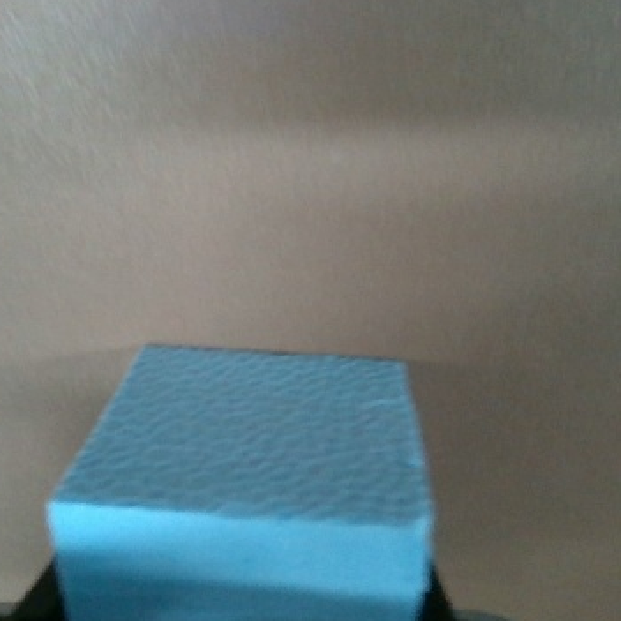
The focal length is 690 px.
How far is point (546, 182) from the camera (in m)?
0.135
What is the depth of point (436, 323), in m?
0.148
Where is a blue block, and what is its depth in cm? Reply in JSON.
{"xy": [242, 510], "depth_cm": 10.9}
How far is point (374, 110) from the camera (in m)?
0.131
